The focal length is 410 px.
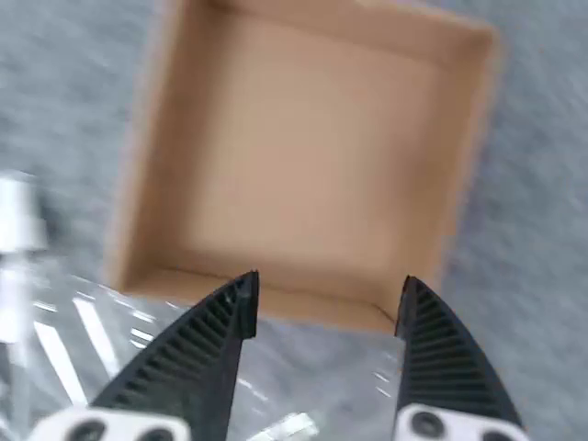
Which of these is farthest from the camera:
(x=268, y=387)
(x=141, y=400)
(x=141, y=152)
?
(x=268, y=387)

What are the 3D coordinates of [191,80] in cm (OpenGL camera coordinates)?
(-6.6, 8.5, -24.9)

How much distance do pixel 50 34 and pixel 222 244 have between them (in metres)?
0.164

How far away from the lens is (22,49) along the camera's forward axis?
0.250 metres

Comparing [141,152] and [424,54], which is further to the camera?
[424,54]

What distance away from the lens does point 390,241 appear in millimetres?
272

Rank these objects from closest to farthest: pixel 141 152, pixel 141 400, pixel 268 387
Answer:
pixel 141 400
pixel 141 152
pixel 268 387

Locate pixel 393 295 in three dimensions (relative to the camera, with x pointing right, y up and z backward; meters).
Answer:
(0.058, -0.047, -0.261)

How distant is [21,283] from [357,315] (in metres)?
0.204

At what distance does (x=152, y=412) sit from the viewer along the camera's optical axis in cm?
8.0

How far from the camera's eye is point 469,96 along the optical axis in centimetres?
24.0

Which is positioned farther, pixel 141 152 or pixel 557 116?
pixel 557 116

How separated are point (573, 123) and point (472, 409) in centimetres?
26.0

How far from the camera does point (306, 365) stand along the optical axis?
263 mm

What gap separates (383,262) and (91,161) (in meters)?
0.194

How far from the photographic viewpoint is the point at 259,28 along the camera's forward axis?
0.259 meters

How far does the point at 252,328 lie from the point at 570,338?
0.853ft

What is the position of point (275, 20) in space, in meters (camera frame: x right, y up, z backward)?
(-0.017, 0.123, -0.256)

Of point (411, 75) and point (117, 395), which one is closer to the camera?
point (117, 395)

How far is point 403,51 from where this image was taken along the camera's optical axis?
0.861 ft

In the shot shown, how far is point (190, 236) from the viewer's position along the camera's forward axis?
0.858 ft

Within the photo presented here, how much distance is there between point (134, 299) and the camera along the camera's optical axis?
0.256 meters
